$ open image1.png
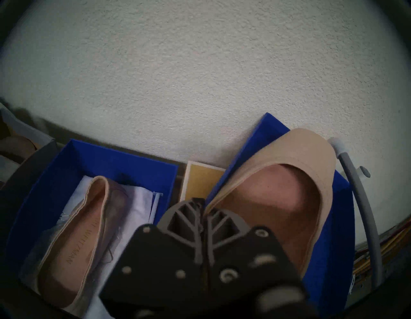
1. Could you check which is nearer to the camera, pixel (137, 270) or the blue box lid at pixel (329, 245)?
pixel (137, 270)
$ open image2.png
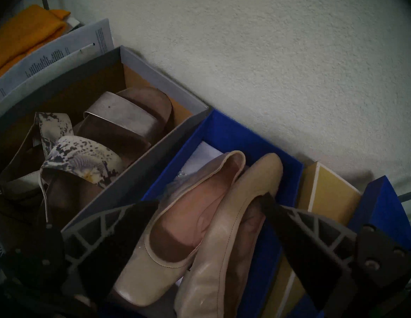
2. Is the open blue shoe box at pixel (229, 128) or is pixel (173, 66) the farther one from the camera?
pixel (173, 66)
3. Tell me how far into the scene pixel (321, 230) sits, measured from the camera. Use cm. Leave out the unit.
7.2
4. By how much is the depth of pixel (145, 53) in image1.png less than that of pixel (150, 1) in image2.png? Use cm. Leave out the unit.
5.2
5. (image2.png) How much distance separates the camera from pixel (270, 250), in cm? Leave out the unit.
20.4
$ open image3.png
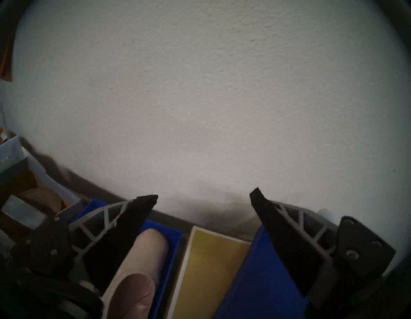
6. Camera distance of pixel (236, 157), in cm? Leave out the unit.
22.9
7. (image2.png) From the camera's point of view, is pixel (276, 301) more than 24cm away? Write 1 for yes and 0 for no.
0
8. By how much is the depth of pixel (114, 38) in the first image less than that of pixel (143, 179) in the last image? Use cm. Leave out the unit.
13.6
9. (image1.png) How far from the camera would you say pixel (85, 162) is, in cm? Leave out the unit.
23.7
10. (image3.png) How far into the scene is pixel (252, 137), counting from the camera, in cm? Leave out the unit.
20.6
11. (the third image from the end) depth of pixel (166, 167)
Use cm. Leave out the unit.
22.6
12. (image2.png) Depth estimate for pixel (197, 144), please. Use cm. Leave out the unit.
29.1
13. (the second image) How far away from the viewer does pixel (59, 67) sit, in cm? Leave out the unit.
18.7
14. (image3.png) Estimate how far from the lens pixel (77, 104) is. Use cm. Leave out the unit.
23.0
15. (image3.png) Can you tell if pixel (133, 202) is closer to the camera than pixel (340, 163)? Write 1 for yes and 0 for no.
1
